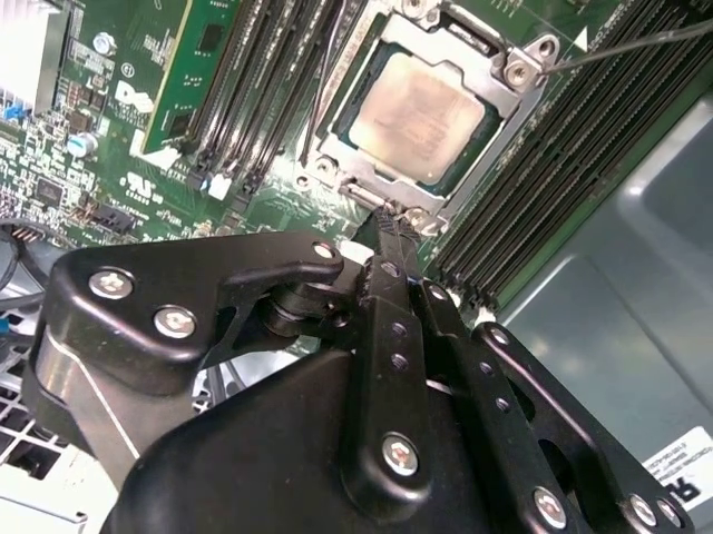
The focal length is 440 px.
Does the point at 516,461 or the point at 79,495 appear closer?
the point at 516,461

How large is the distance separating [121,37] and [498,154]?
0.157 m

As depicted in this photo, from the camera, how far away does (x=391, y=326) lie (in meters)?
0.093

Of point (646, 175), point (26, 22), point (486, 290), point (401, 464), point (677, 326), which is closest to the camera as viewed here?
point (401, 464)

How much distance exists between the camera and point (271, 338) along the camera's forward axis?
10.6 cm

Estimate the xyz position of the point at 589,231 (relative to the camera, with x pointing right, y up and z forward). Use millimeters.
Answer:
(104, 15, 194)

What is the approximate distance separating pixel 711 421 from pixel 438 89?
0.444 feet

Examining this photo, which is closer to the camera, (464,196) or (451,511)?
(451,511)

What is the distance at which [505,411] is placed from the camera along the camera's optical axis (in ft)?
0.281

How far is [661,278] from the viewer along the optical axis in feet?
0.496

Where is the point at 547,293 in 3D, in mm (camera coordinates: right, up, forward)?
(89, -13, 204)

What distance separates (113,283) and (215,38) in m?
0.120

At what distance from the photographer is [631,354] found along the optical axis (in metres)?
0.148

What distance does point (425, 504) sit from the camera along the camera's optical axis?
64 millimetres

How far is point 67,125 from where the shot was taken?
0.622ft

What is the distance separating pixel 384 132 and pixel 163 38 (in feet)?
0.306

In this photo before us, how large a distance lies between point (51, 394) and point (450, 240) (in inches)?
6.61

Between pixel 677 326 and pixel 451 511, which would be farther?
pixel 677 326

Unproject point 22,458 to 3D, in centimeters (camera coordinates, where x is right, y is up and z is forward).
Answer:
(-15.3, -8.9, 20.1)

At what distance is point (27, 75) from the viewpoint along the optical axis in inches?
6.74

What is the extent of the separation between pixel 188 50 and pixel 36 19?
0.216 feet

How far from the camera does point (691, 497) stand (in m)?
0.113

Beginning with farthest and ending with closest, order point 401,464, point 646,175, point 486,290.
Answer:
point 486,290
point 646,175
point 401,464
